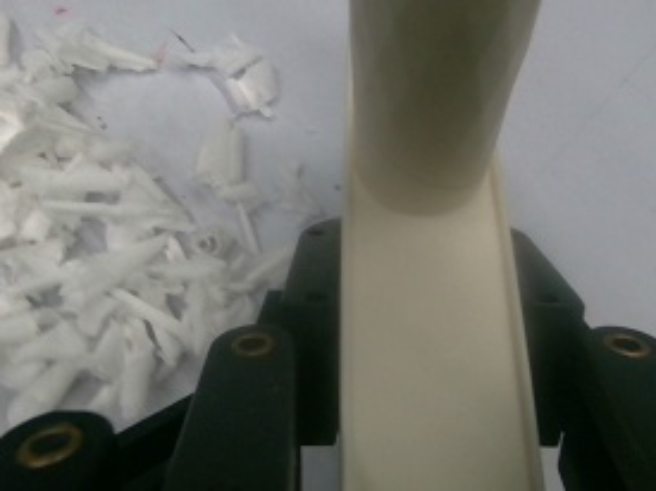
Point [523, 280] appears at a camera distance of 0.086 m.
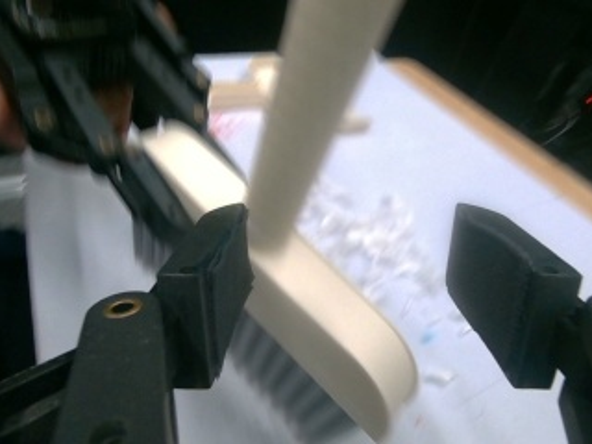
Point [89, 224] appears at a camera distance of 0.312 m.
